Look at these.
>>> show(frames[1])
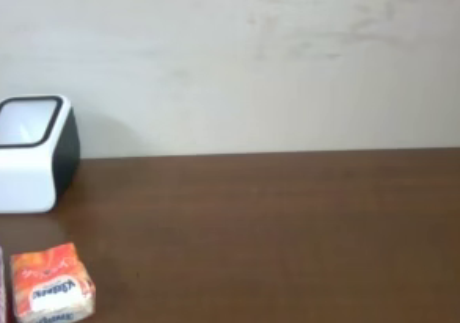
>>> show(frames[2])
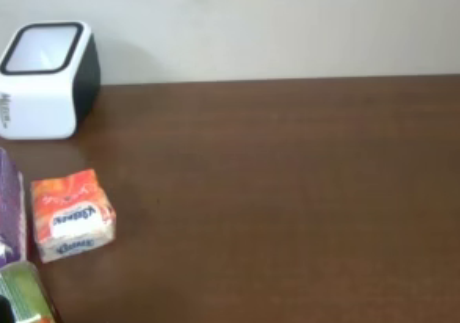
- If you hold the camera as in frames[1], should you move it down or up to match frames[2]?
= down
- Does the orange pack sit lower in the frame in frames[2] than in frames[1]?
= no
